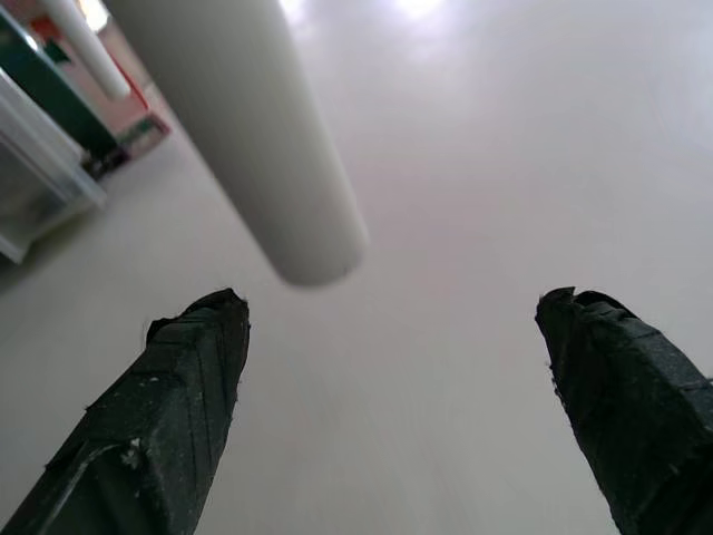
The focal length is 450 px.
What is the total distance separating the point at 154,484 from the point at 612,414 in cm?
7.2

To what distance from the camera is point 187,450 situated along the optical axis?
0.228ft

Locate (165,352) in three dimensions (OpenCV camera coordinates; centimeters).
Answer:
(-3.1, 1.5, 7.3)

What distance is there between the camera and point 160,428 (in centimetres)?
6.2

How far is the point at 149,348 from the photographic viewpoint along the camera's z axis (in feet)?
0.25

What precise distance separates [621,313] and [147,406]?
3.20 inches

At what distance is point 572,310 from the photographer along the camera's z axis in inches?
3.49

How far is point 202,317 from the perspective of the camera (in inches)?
3.40

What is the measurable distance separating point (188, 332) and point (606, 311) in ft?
0.25

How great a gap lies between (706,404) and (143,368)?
8.2cm

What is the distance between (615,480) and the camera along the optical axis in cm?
7.4

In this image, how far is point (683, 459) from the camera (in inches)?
2.39

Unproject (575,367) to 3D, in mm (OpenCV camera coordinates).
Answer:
(42, 20, 86)

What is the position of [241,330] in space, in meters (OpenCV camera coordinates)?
(-0.025, 0.015, 0.098)

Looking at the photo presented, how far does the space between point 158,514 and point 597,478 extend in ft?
0.24

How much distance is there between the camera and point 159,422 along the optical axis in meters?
0.06

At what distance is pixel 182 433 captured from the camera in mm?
68

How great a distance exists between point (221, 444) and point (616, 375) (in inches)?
2.80
